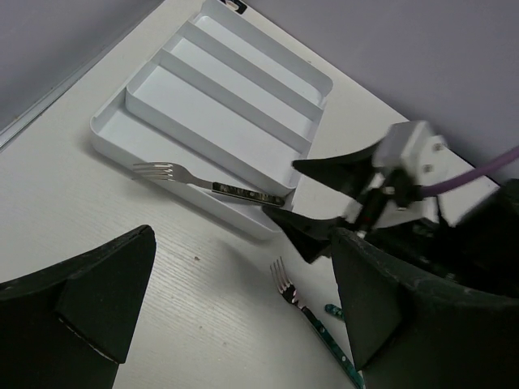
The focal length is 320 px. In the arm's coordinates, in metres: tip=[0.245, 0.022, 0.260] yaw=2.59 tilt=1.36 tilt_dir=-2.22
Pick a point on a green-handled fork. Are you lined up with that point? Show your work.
Green-handled fork: pixel (304, 308)
Spot straight below the gripper: (155, 301)
Gap right in the picture ≈ 0.192 m
Gap up in the picture ≈ 0.002 m
Picture right, in the arm's axes = (cos(yaw), sin(yaw)) = (cos(2.59), sin(2.59)) = (-0.852, 0.524)
Picture up, in the arm's axes = (-sin(yaw), cos(yaw)) = (-0.524, -0.852)
Move = gap right × picture right + gap up × picture up = 0.192 × (-0.852, 0.524) + 0.002 × (-0.524, -0.852) = (-0.165, 0.099) m
Target = tip + move = (0.245, 0.022) + (-0.165, 0.099) = (0.080, 0.121) m
Distance to move = √((-0.165)² + 0.099²) = 0.192 m
Lined up (within 0.02 m)? 0.192 ≥ 0.02, so no
